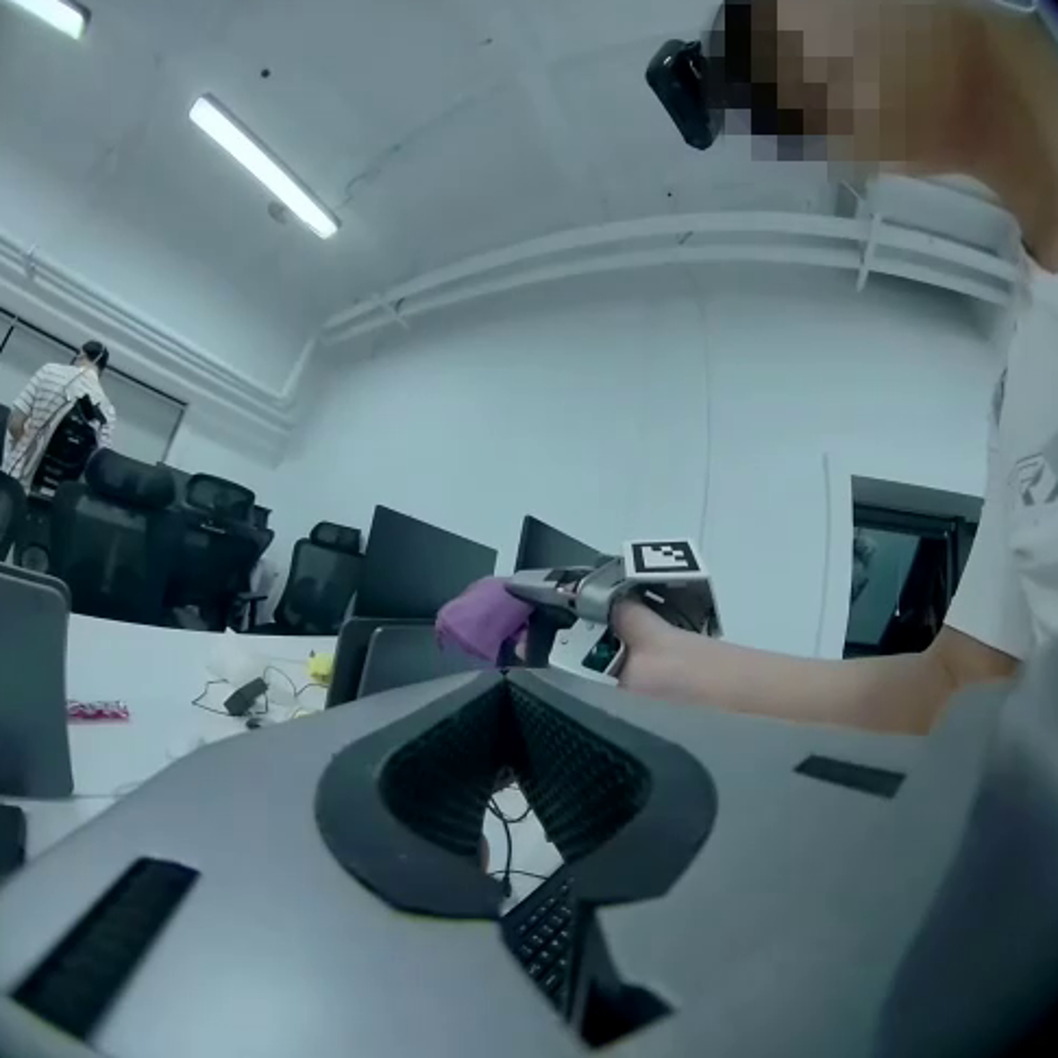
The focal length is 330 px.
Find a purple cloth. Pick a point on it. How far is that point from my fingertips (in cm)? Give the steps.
Where the fingertips would meet: pixel (528, 662), depth ≈ 11.0 cm
Purple cloth: pixel (484, 614), depth ≈ 32.7 cm
Ahead = object depth - fingertip depth = 32.7 - 11.0 = 21.7 cm
Right of the fingertips ≈ -3.0 cm
Down from the fingertips ≈ 5.3 cm
Distance = √(ahead² + right² + down²) = √(21.7² + (-3.0)² + 5.3²) = 22.5 cm
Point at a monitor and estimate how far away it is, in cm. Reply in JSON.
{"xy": [416, 564], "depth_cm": 75.7}
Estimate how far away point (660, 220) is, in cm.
118.6
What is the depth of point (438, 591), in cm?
84.2
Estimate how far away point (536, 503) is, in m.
1.665
